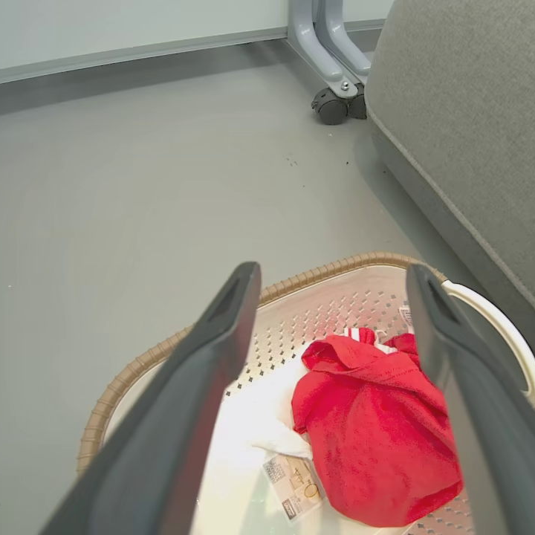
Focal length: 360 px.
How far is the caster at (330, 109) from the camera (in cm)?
60.3
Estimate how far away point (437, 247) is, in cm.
52.3
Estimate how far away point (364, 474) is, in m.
0.288
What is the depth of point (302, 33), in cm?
63.9
